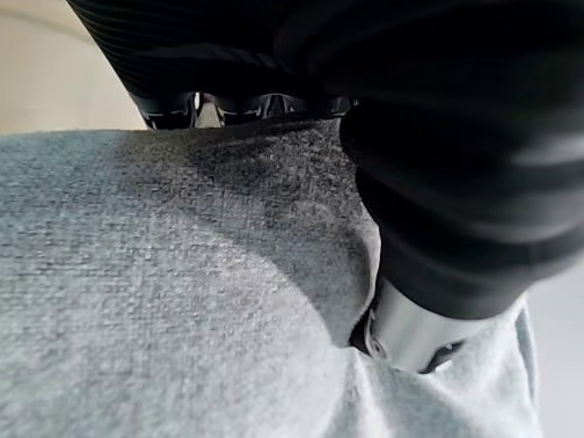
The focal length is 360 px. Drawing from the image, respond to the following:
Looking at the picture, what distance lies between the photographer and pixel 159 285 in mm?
79

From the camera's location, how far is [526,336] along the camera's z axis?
0.126m

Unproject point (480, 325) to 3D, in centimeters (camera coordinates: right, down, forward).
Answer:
(4.2, 2.4, 7.8)

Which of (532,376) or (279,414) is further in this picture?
(532,376)

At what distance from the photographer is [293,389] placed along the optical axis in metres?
0.082

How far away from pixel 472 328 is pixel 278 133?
2.48 inches

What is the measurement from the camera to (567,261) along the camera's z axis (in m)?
0.062

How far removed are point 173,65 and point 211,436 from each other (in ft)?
0.274

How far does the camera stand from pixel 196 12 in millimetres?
77

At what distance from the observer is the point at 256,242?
0.079 m

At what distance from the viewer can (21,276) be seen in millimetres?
77

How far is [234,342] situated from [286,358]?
1.3cm

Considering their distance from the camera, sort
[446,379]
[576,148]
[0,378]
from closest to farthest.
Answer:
[576,148], [0,378], [446,379]

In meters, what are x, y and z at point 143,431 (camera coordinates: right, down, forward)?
(-0.030, 0.043, 0.069)

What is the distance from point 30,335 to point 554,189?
0.097m

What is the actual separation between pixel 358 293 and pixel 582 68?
0.060 meters

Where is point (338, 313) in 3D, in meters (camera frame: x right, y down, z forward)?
(0.012, 0.023, 0.087)

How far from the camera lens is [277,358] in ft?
0.265

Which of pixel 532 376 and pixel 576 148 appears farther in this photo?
pixel 532 376

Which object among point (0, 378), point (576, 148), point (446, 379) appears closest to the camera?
point (576, 148)

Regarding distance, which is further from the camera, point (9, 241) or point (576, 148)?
point (9, 241)

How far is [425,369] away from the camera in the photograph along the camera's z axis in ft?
0.302

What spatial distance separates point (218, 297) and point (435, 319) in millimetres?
48
